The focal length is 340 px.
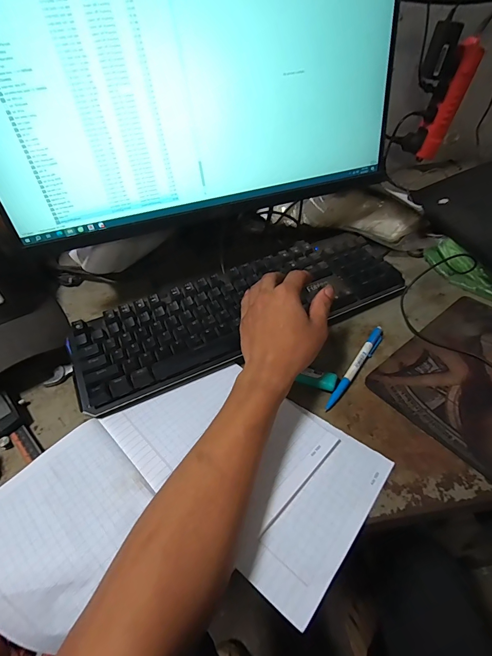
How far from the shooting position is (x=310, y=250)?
50.2 cm

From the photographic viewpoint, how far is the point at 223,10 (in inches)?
13.89

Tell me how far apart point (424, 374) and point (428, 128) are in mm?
612

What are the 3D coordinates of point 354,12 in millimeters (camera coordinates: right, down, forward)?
(122, -357, 384)

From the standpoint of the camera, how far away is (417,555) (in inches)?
18.11

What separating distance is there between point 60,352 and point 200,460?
0.26 meters

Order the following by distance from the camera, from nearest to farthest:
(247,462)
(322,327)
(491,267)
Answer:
(247,462), (322,327), (491,267)

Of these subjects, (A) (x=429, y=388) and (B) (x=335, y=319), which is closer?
(A) (x=429, y=388)

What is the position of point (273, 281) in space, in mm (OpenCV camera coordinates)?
(32, -53, 385)

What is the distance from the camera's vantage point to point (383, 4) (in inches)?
15.26

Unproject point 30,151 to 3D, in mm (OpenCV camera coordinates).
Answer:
(-230, -188, 362)

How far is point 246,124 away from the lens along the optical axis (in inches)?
16.36

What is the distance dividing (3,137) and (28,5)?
0.12 meters

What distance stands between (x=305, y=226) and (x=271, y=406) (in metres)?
0.37

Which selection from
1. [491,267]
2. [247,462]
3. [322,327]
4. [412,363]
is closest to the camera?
[247,462]

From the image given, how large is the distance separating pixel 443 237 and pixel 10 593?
654 millimetres

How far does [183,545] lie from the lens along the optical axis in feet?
0.75

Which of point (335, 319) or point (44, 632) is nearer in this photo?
point (44, 632)

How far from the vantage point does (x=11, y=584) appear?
0.27m

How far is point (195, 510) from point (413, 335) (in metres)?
0.32

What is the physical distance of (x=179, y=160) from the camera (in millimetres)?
408

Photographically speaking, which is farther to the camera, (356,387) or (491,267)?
(491,267)

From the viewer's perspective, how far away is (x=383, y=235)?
53.4 cm
